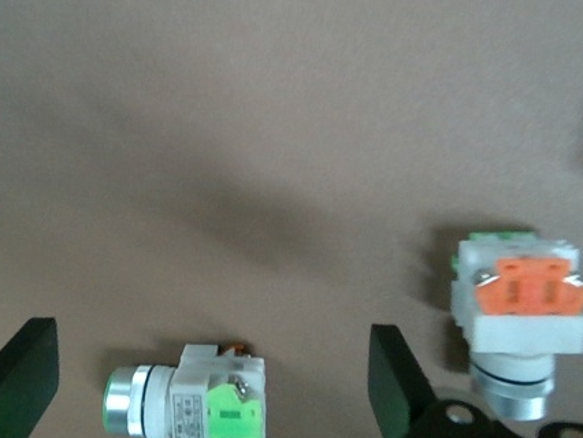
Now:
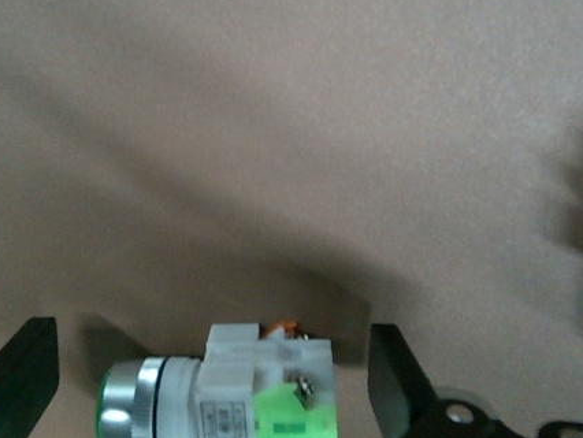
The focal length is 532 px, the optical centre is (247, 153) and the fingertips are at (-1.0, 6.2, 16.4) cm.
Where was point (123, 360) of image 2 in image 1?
[124, 366]
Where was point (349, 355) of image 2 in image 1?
[275, 368]
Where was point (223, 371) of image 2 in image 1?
[189, 375]
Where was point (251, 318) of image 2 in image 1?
[213, 341]
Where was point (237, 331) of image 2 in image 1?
[202, 349]
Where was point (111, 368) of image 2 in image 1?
[115, 371]
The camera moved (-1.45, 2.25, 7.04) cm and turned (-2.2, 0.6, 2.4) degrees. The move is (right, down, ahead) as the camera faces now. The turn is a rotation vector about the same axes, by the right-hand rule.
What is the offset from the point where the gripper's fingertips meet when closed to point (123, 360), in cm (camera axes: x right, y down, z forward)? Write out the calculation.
Match in image 1: (124, 366)
Lens distortion: small, but the shift is too small to rely on once the turn is undone
Estimated depth ≈ 15.6 cm
Right of the camera = (x - centre x) · depth / focal length = (123 - 247) · 15.6 / 532 = -3.6 cm
Down from the camera = (y - centre y) · depth / focal length = (360 - 153) · 15.6 / 532 = 6.1 cm
Offset = (right, down, depth) - fingertips = (-3.6, 6.1, 15.6) - (-1.0, 6.2, 16.4) = (-2.6, -0.1, -0.8) cm
If I closed now, would that point be between the fingertips? maybe
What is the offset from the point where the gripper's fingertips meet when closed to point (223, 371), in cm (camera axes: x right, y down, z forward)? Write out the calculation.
Match in image 1: (189, 375)
Lens distortion: small
With the camera's turn undone = (189, 375) rotated by (2.2, -0.6, -2.4) degrees = (193, 354)
Shift in x = 193 - 223 = -30 px
Pixels from centre = 193 - 247 = -54 px
Depth = (focal length · move right - pixels from centre · move ahead) / shift = (532 · (-1.45) - (-54) · 7.04) / (-30) = (-771.4 - (-380.16)) / (-30) = -391.24 / (-30) = 13.0 cm
Right of the camera = (x - centre x) · depth / focal length = (223 - 247) · 13.0 / 532 = -0.6 cm
Down from the camera = (y - centre y) · depth / focal length = (371 - 153) · 13.0 / 532 = 5.3 cm
Offset = (right, down, depth) - fingertips = (-0.6, 5.3, 13.0) - (-1.0, 6.2, 16.4) = (0.4, -0.9, -3.4) cm
If I closed now, would that point be between the fingertips? maybe
